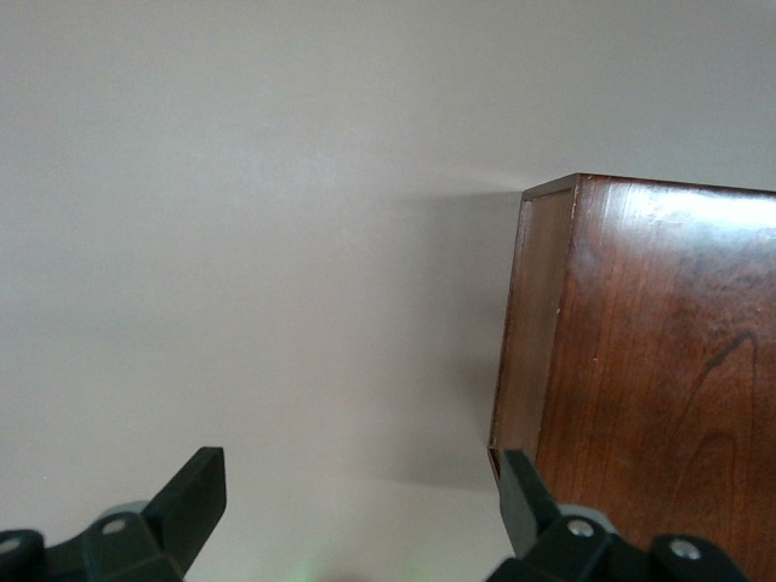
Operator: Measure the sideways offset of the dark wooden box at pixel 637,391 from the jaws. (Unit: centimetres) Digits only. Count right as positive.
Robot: +21.8
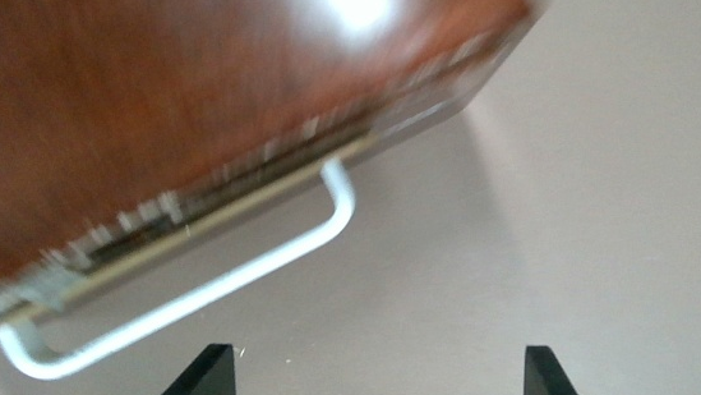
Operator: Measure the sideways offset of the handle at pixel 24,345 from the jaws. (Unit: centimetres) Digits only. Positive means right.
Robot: -15.6
